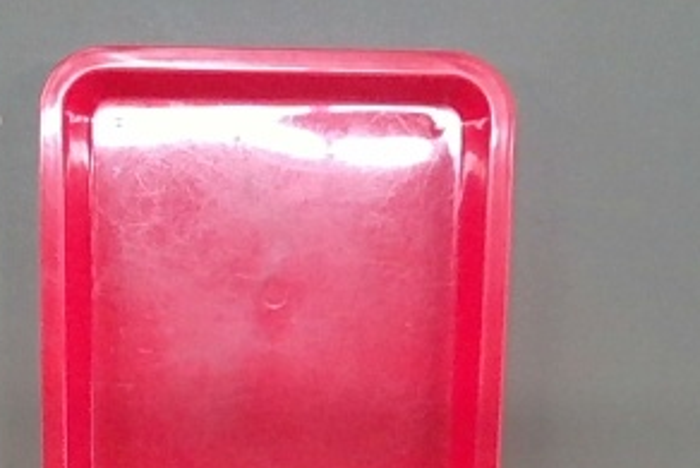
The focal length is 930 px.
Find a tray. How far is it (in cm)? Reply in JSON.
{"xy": [279, 224], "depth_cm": 54.7}
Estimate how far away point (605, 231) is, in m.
0.55
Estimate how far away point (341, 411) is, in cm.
56.0
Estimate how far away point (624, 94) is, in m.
0.54
